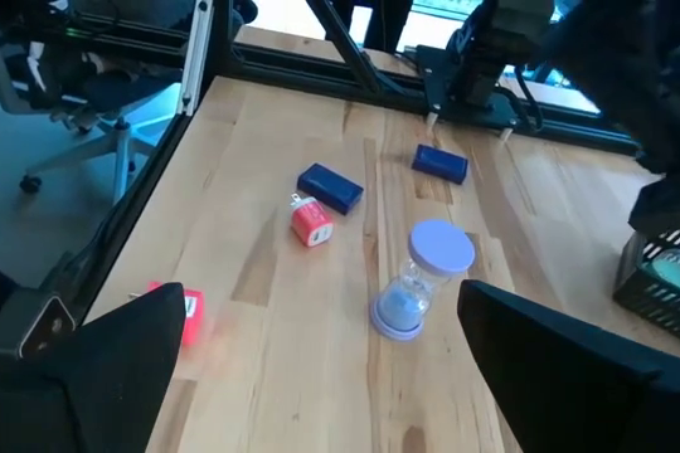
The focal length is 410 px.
To be in line with the purple sand timer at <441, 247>, the fingertips should slide 89 millimeters right.
To be in line with the red block at <195, 300>, the fingertips should slide 82 millimeters left.
The approach depth from the fingertips to the red block at <195, 300> is about 164 millimeters.
The TCP, moving up or down in the tool frame to center on the red block at <195, 300>, needs to go 101 millimeters down.
